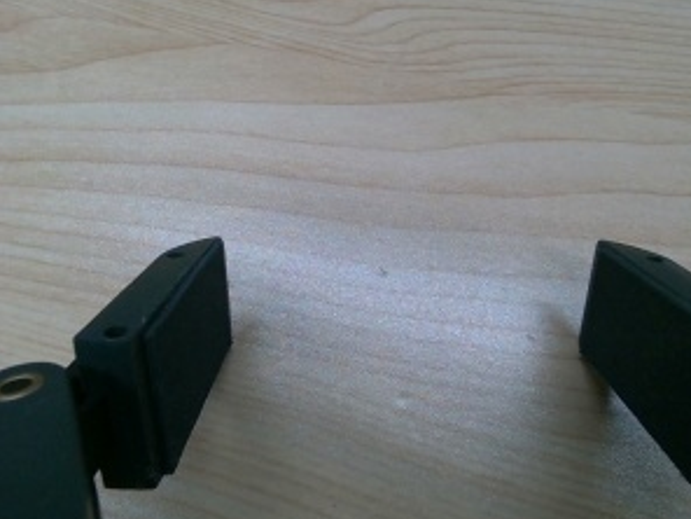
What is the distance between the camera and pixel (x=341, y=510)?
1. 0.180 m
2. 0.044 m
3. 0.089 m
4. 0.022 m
3.
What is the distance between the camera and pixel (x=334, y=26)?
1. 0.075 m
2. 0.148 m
2.
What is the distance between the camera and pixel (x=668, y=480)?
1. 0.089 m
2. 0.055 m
1.
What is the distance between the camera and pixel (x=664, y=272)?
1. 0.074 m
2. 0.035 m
1.
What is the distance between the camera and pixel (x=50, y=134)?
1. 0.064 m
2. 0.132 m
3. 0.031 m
2.
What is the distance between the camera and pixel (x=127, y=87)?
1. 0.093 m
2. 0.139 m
2.
